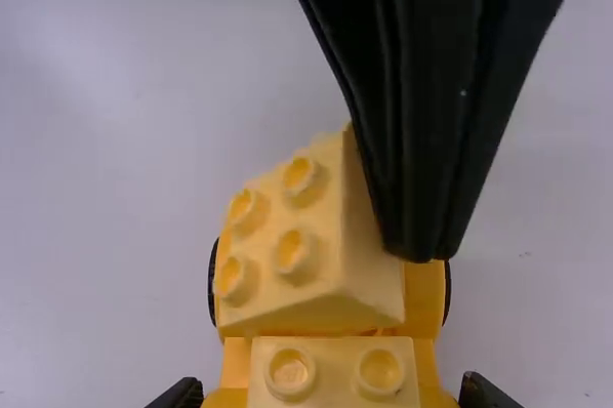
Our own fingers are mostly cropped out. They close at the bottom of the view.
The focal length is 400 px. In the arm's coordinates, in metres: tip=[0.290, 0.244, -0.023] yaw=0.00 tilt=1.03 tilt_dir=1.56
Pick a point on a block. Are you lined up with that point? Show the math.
Block: pixel (290, 247)
Going straight down, the gripper lands at: (330, 398)
Gap right in the picture ≈ -0.007 m
Gap up in the picture ≈ 0.017 m
Picture right, in the arm's axes = (cos(yaw), sin(yaw)) = (cos(0.00), sin(0.00)) = (1.000, 0.000)
Picture up, in the arm's axes = (-sin(yaw), cos(yaw)) = (0.000, 1.000)
Move = gap right × picture right + gap up × picture up = -0.007 × (1.000, 0.000) + 0.017 × (0.000, 1.000) = (-0.007, 0.017) m
New position = tip + move = (0.290, 0.244) + (-0.007, 0.017) = (0.283, 0.261) m
Length of the move = √((-0.007)² + 0.017²) = 0.018 m
Lined up (within 0.02 m)? 0.018 < 0.02, so yes
